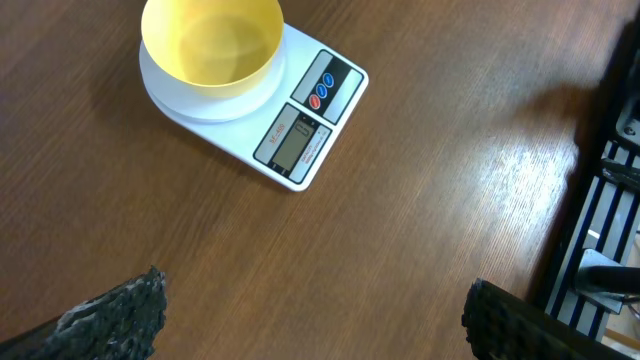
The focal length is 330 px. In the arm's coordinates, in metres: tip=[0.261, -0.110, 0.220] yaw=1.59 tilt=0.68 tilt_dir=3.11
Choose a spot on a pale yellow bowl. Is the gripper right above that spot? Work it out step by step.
Pale yellow bowl: at (212, 39)
Spot straight below the gripper: (310, 267)
Gap right in the image: about -0.100 m
Gap up in the image: about 0.218 m
Image right, in the arm's axes = (cos(yaw), sin(yaw)) = (cos(1.59), sin(1.59)) = (-0.019, 1.000)
Image up, in the arm's axes = (-sin(yaw), cos(yaw)) = (-1.000, -0.019)
Move = gap right * image right + gap up * image up = -0.100 * (-0.019, 1.000) + 0.218 * (-1.000, -0.019) = (-0.216, -0.104) m
New position = tip + move = (0.261, -0.110) + (-0.216, -0.104) = (0.045, -0.214) m
Length of the move = sqrt((-0.216)^2 + (-0.104)^2) = 0.240 m
Lined up (within 0.02 m)? 0.240 >= 0.02, so no
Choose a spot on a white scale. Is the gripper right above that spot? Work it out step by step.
White scale: at (276, 125)
Spot straight below the gripper: (310, 267)
Gap right in the image: about -0.036 m
Gap up in the image: about 0.138 m
Image right, in the arm's axes = (cos(yaw), sin(yaw)) = (cos(1.59), sin(1.59)) = (-0.019, 1.000)
Image up, in the arm's axes = (-sin(yaw), cos(yaw)) = (-1.000, -0.019)
Move = gap right * image right + gap up * image up = -0.036 * (-0.019, 1.000) + 0.138 * (-1.000, -0.019) = (-0.137, -0.039) m
New position = tip + move = (0.261, -0.110) + (-0.137, -0.039) = (0.124, -0.149) m
Length of the move = sqrt((-0.137)^2 + (-0.039)^2) = 0.142 m
Lined up (within 0.02 m)? 0.142 >= 0.02, so no
